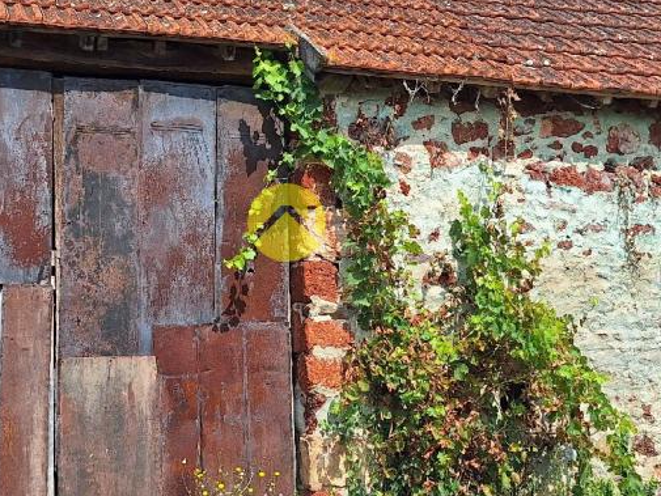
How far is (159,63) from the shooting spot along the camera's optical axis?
5.91 metres

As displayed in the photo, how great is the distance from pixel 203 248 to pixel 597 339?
2.60 m

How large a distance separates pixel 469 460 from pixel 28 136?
3.12 meters

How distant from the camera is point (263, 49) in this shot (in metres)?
6.05

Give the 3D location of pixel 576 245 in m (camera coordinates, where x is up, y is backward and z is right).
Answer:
(0.02, -6.56, 1.58)

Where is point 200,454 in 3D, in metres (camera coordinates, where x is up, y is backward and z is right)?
(-1.16, -5.66, -0.73)

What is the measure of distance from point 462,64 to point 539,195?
988 mm

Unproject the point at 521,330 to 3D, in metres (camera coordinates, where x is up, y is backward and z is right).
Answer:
(-0.49, -6.01, 1.13)

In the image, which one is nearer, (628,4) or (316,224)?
(316,224)

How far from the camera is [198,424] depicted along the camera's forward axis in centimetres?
568

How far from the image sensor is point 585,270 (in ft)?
21.5

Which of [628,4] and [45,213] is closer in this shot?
[45,213]

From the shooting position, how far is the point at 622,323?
6586 millimetres

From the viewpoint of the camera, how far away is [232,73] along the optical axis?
6.08m

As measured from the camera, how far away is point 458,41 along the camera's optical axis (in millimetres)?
6623

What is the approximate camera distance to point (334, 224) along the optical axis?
20.0 ft

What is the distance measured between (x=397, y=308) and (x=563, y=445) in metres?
1.33

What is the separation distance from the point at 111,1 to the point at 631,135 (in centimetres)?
350

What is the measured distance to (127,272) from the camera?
18.7ft

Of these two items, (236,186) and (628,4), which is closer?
(236,186)

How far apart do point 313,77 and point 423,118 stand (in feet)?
2.60
